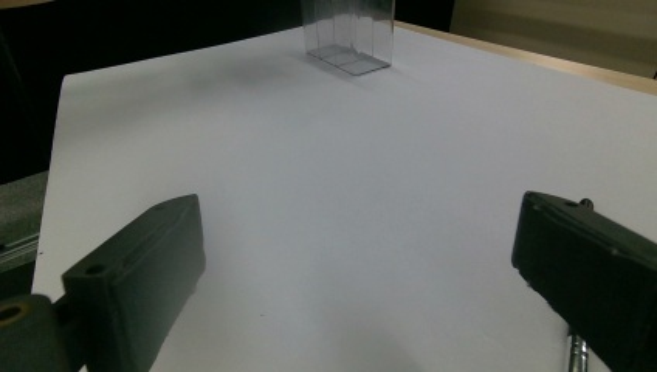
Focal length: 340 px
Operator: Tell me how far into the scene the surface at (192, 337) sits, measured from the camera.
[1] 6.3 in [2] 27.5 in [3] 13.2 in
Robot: [1]
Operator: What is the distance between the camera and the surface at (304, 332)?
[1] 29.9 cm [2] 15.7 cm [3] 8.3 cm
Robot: [2]
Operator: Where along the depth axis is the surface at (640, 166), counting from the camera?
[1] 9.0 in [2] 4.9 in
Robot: [1]
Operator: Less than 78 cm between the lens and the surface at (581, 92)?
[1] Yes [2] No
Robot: [1]
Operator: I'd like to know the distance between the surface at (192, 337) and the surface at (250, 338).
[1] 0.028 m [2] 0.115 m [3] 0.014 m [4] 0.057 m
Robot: [1]
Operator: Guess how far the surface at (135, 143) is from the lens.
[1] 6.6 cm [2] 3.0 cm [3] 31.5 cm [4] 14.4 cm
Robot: [3]
